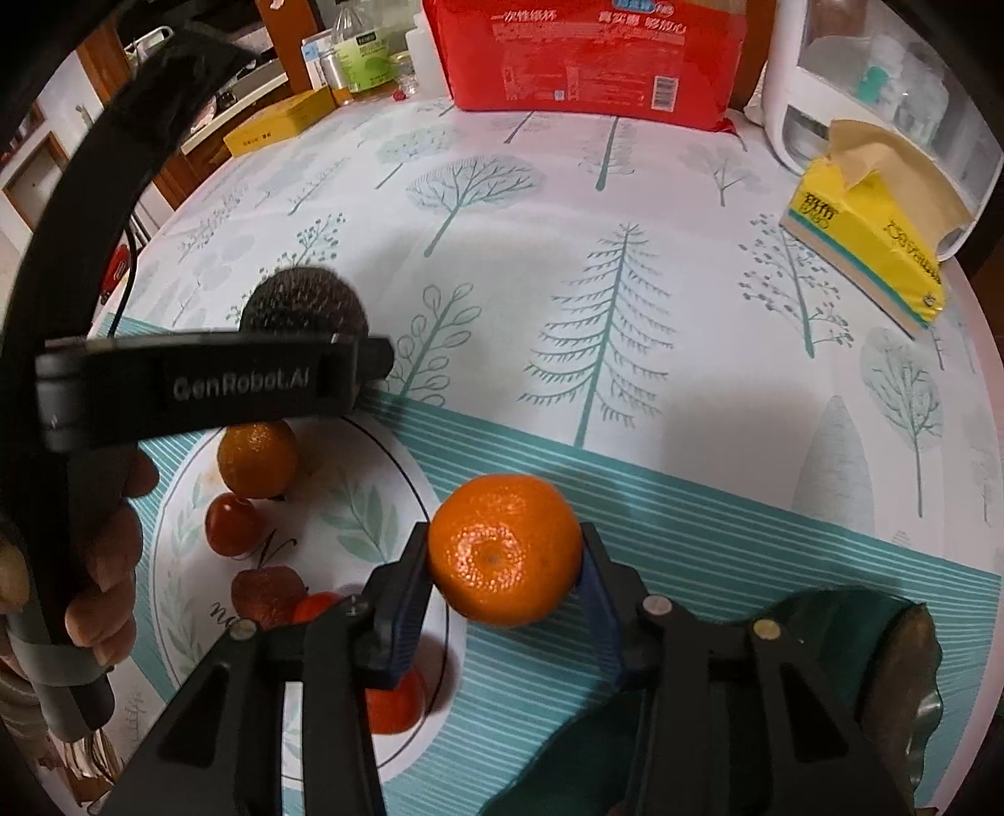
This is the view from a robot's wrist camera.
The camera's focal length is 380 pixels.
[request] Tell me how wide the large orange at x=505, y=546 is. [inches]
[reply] Roughly 1.6 inches.
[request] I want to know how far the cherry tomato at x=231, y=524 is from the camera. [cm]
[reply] Roughly 13.4 centimetres.
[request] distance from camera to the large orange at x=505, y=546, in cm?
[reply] Roughly 9.3 centimetres.
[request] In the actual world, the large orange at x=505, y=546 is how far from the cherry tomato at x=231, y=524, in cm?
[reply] Roughly 12.7 centimetres.
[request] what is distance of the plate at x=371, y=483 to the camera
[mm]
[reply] Roughly 155 millimetres.
